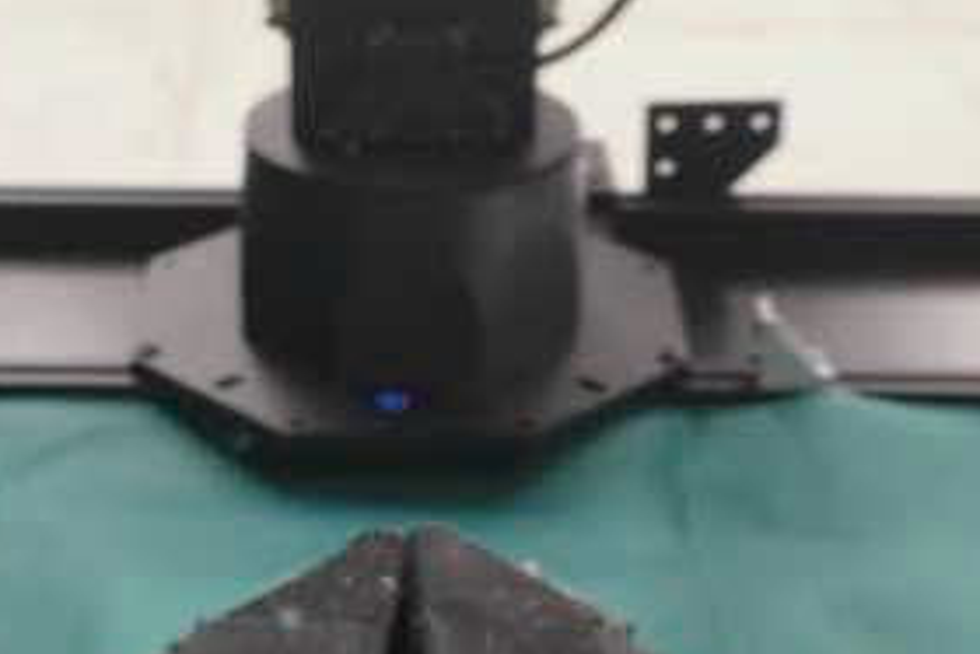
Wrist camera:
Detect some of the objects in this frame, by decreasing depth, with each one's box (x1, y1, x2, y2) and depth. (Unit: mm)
1. black metal bracket: [644, 98, 784, 199], 957 mm
2. black round object: [242, 94, 584, 409], 774 mm

